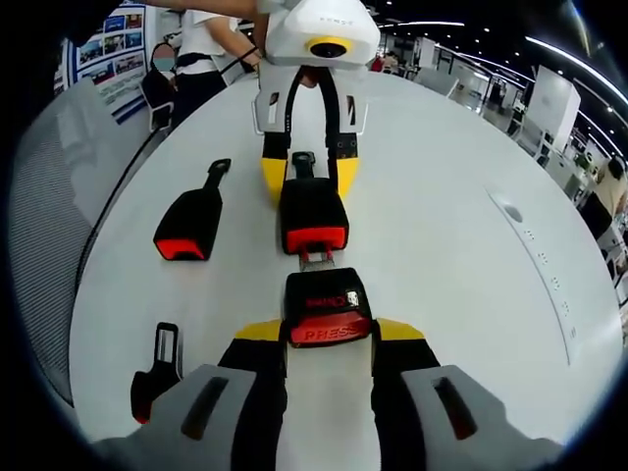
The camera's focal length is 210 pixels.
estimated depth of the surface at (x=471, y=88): 296 cm.
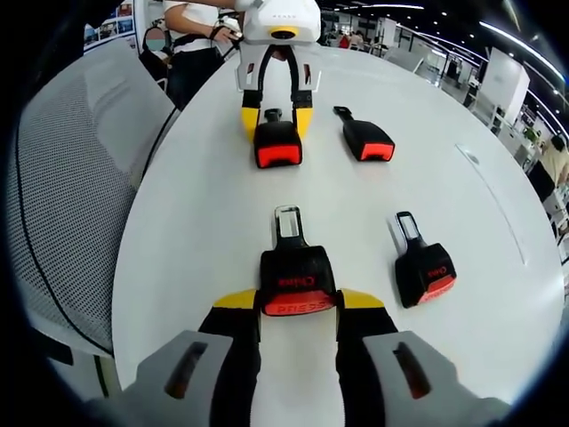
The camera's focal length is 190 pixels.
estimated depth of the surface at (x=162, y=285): 13 cm.
